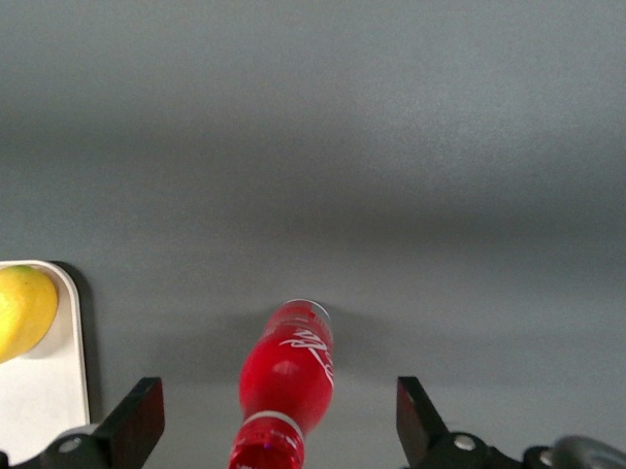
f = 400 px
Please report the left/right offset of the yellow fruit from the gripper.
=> The left/right displacement of the yellow fruit relative to the tool tip is 19.9 cm to the left.
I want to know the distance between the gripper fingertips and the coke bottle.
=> Right now, the coke bottle is 2.5 cm from the gripper tips.
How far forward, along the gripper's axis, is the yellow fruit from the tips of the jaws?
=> Depth-wise, along the approach, the yellow fruit lies in front of the fingers by 12.3 cm.
